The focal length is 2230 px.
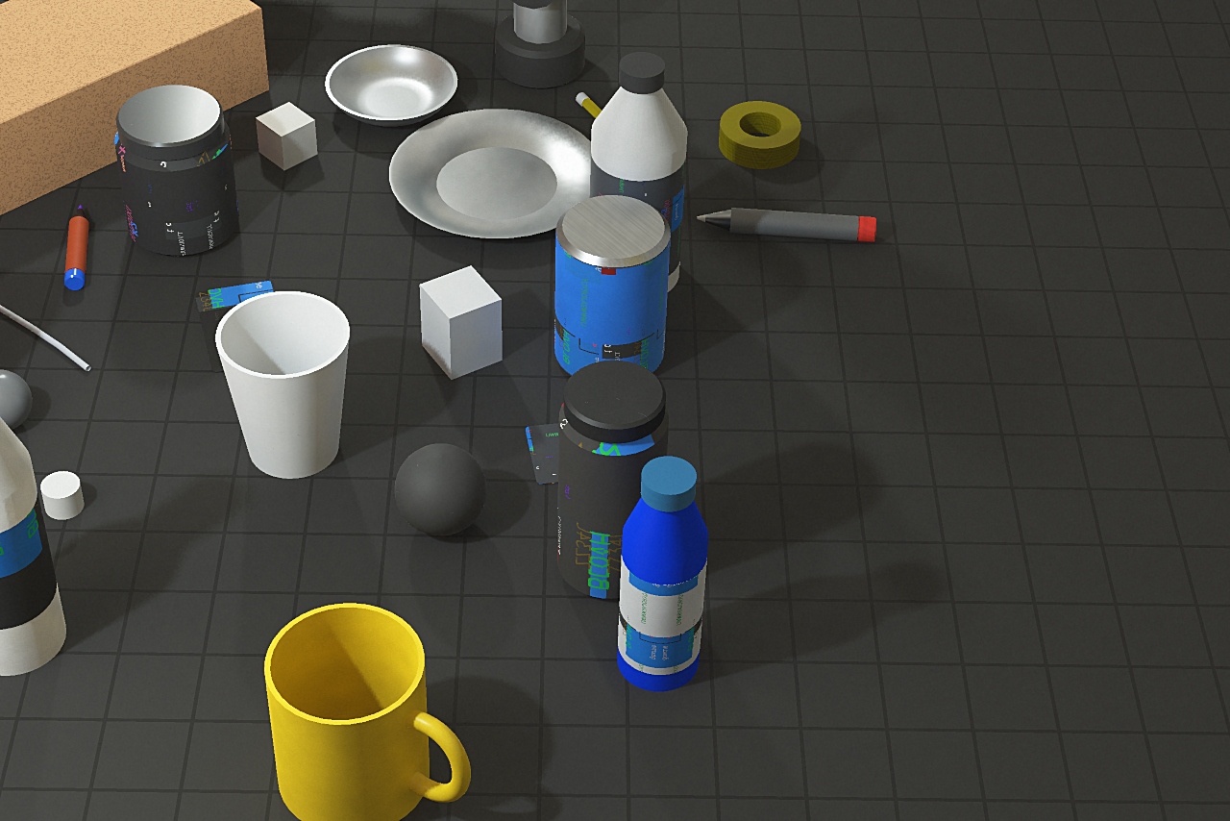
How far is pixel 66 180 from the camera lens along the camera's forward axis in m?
1.631

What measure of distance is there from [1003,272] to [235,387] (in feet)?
1.841

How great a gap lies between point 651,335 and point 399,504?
0.216 meters

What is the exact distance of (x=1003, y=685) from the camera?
1306 millimetres

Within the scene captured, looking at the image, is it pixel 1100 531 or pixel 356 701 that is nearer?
pixel 356 701

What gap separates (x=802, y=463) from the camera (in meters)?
1.439

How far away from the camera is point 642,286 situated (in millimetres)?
1430

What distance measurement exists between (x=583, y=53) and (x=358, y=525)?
1.698 feet

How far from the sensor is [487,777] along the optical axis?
124.7 centimetres

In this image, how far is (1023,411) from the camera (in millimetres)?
1481

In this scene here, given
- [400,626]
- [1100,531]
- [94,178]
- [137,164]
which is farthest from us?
[94,178]

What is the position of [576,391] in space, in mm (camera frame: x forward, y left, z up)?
(1268, 22, 11)

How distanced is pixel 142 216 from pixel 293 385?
271 millimetres

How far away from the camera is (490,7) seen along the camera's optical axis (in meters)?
1.822

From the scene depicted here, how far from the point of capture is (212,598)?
1.340 metres

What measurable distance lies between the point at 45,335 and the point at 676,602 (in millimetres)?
517

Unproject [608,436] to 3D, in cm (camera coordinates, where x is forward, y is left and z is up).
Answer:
(125.3, 0.4, -1.5)

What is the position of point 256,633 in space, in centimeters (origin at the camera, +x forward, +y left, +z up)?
(132.1, 21.2, -13.2)

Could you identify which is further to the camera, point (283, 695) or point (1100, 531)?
point (1100, 531)

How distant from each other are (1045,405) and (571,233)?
33.8cm

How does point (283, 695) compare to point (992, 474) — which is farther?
point (992, 474)

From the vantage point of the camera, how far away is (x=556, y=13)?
1.710m

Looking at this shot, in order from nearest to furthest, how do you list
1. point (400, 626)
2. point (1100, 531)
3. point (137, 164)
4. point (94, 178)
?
point (400, 626)
point (1100, 531)
point (137, 164)
point (94, 178)
